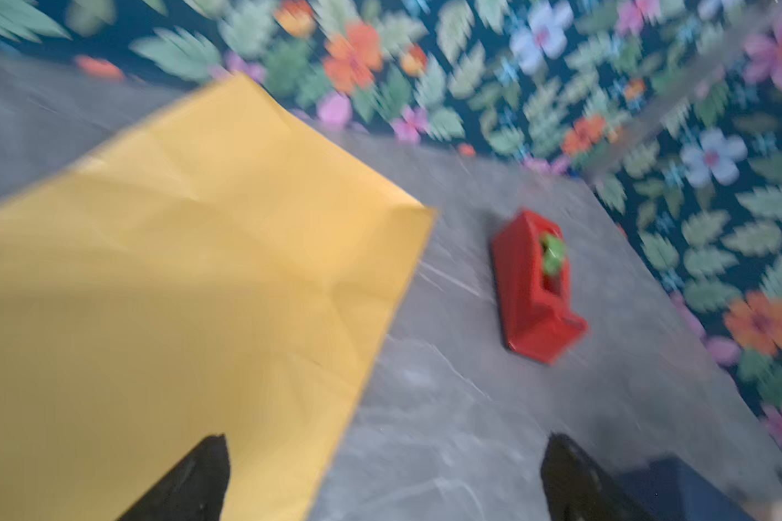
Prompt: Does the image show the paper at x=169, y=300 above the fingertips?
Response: Yes.

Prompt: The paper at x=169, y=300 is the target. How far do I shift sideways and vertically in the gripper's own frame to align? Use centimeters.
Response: The in-plane displacement from the gripper axis to the paper at x=169, y=300 amounts to 15.7 cm to the left and 6.5 cm down.

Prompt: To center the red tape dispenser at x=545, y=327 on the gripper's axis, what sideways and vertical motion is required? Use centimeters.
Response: Go 15.4 cm to the right and 14.3 cm down.

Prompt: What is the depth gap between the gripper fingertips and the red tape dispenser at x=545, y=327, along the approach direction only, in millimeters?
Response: 228 mm in the pointing direction.

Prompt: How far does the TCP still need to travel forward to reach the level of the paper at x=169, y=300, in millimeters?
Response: The paper at x=169, y=300: 162 mm.

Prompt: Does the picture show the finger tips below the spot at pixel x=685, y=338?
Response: Yes.

